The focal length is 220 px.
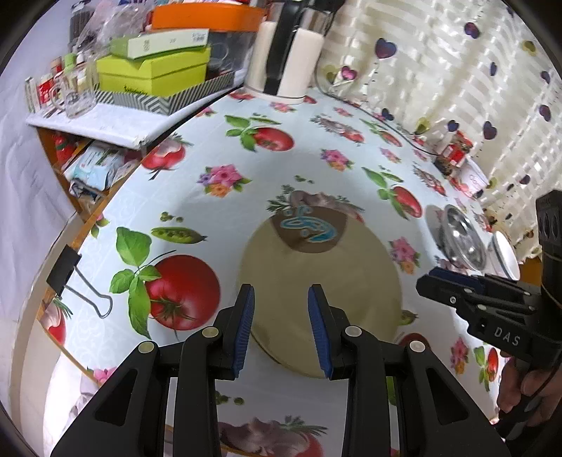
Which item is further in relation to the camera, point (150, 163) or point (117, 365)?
point (150, 163)

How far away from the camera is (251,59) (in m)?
0.337

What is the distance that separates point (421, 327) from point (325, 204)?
7.43 inches

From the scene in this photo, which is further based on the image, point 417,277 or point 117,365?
point 417,277

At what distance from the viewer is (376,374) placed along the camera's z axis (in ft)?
0.171

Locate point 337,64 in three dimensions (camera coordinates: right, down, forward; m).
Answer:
(0.153, -0.452, 0.420)

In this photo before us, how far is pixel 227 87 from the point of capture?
406 mm

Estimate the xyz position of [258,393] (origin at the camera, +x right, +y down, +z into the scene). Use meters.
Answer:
(-0.016, 0.119, 0.132)

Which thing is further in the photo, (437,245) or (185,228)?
(437,245)

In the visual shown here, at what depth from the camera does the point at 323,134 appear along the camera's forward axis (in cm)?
35.5

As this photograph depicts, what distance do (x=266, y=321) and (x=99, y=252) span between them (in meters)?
0.170

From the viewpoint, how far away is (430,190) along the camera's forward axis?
0.369m

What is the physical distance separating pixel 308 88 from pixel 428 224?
0.483m

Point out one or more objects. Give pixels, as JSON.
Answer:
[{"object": "black binder clip", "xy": [65, 270]}, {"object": "white dish", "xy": [506, 256]}]

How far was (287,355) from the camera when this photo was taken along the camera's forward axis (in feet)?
0.431

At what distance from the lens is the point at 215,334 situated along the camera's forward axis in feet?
0.246

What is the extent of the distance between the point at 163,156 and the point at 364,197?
0.898 feet

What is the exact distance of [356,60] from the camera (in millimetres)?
425
